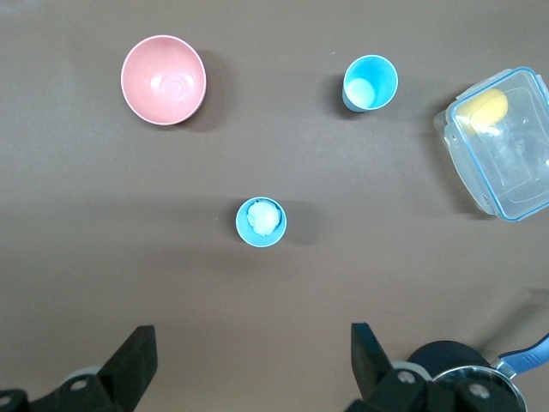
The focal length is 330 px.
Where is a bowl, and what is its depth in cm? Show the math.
Position in the image: (163, 77)
Opposite edges: (163, 35), (163, 124)
Span in pixels = 124 - 35 = 89 px
True span ~ 13.6 cm
Distance from the camera = focal length * true span / span in pixels = 330 * 13.6 / 89 = 50.4 cm
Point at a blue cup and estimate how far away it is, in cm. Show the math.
Position in the image: (371, 81)
Opposite edges: (370, 55), (370, 110)
Span in pixels = 110 - 55 = 55 px
True span ~ 8.8 cm
Distance from the camera = focal length * true span / span in pixels = 330 * 8.8 / 55 = 52.8 cm
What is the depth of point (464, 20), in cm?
52.9
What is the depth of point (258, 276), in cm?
59.2
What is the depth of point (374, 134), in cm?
55.6
